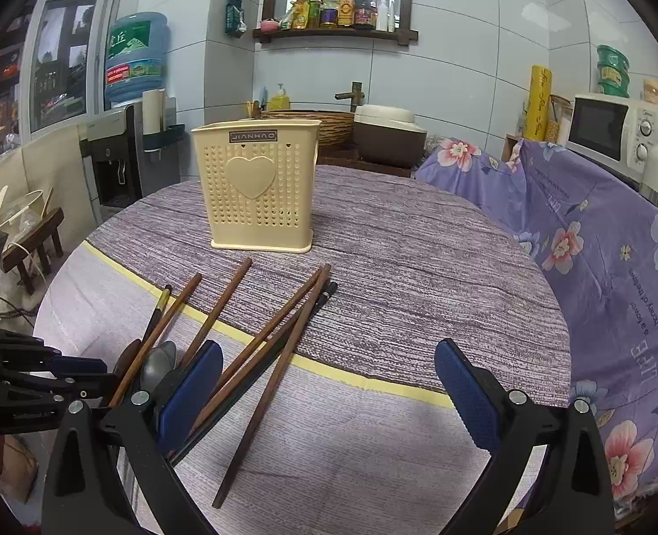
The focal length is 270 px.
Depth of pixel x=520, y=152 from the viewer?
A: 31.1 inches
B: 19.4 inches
A: 31.1 inches
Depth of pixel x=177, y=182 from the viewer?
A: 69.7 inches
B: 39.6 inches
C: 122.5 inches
B: 39.6 inches
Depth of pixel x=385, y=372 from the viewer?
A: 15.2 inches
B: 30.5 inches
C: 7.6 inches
C: 7.6 inches
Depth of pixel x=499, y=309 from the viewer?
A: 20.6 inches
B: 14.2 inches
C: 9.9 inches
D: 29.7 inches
C: 9.9 inches
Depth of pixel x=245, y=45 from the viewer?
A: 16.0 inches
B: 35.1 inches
B: 35.1 inches
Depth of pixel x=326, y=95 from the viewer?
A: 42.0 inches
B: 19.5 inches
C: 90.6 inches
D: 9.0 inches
A: 42.0 inches
